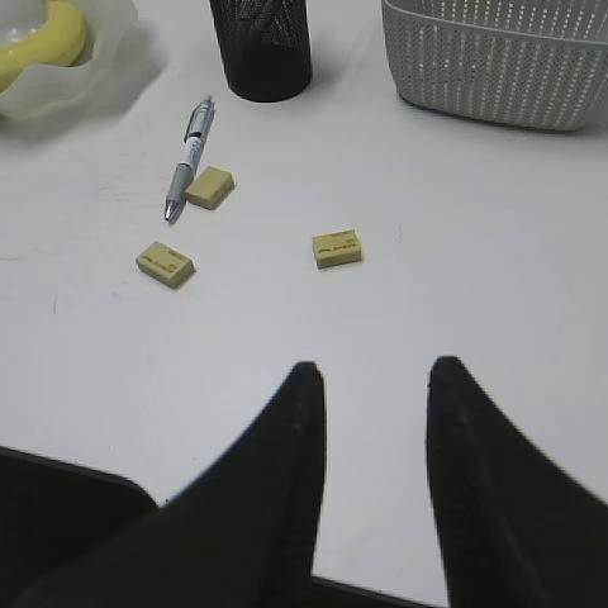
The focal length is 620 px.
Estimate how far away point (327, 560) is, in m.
0.313
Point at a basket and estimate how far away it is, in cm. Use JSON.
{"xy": [536, 63], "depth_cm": 46.0}
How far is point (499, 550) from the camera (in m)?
0.067
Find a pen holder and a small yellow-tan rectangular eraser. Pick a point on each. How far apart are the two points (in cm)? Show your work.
Pen holder: pixel (262, 34), depth ≈ 49.6 cm
Small yellow-tan rectangular eraser: pixel (161, 262), depth ≈ 41.4 cm
Offset across the image ≈ 19.0 cm
Depth offset = 49.6 − 41.4 = 8.2 cm
Distance = √(offset across the image² + depth offset²) = √(19.0² + 8.2²) = 20.7 cm
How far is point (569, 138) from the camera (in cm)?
51.3
